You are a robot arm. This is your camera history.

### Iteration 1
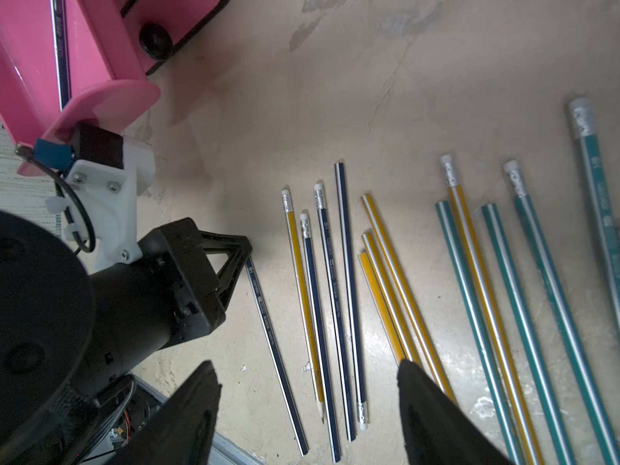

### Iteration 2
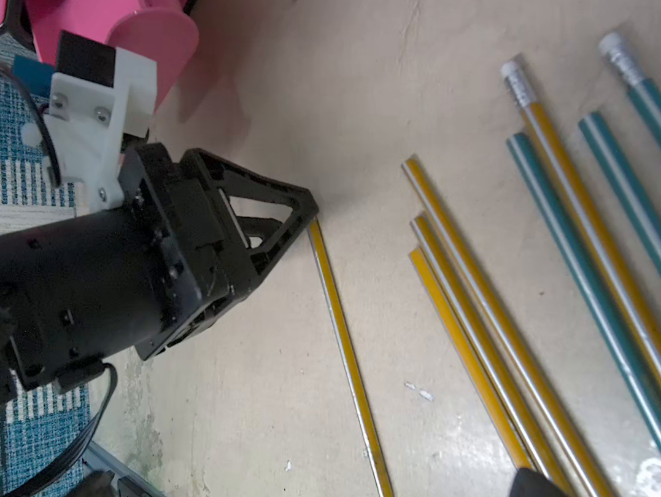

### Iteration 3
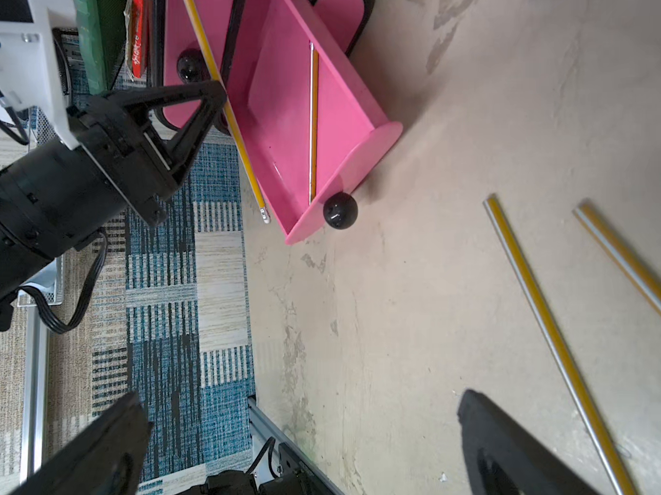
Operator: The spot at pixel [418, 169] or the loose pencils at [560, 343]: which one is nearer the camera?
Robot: the loose pencils at [560, 343]
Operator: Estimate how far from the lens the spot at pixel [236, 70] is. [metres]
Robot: around 0.327 m
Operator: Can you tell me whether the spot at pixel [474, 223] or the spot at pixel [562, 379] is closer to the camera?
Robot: the spot at pixel [562, 379]
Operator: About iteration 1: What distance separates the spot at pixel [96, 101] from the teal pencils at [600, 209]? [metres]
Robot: around 0.279 m
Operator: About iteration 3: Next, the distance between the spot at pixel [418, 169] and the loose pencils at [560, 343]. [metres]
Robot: around 0.141 m
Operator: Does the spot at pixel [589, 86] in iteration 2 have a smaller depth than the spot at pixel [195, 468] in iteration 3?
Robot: yep
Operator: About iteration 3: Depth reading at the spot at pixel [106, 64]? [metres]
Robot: around 0.514 m
